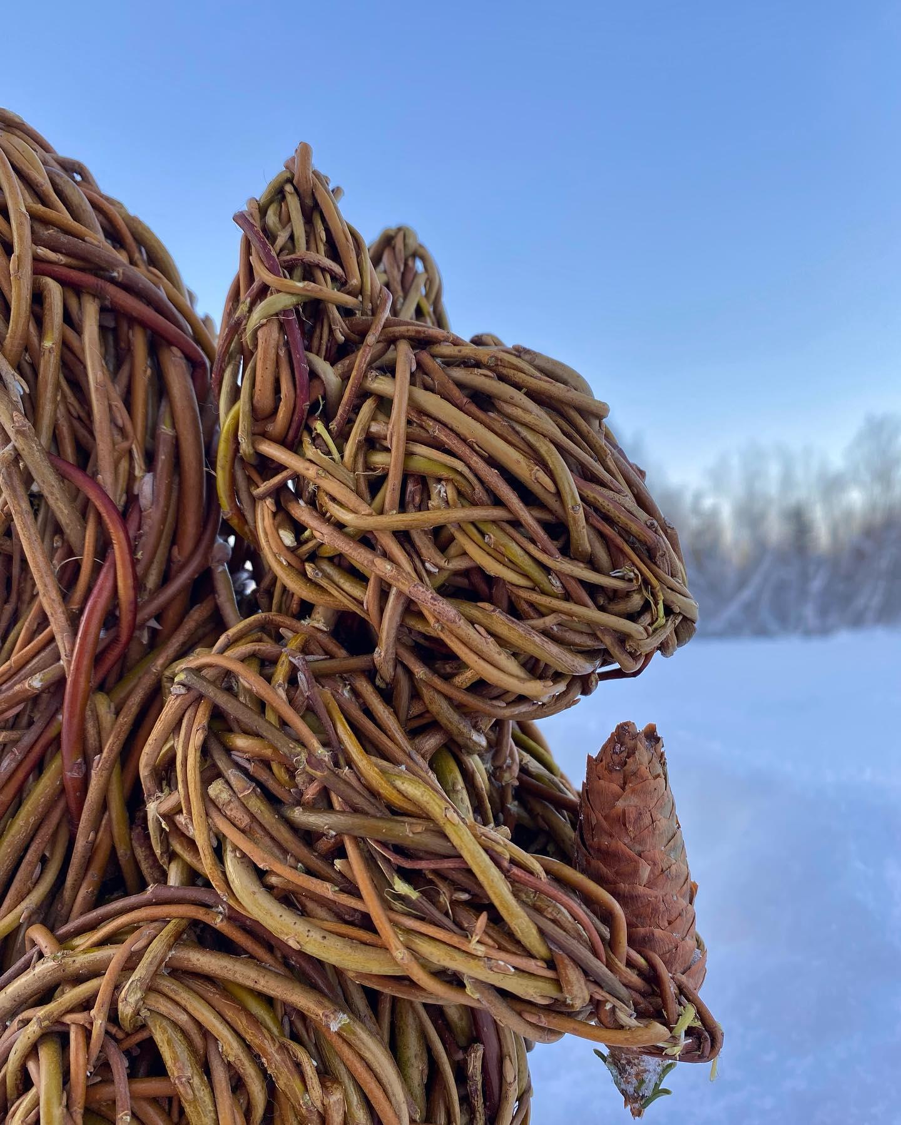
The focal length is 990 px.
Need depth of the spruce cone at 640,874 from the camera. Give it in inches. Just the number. 11.6
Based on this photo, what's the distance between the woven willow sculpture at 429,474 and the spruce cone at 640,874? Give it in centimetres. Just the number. 13.3
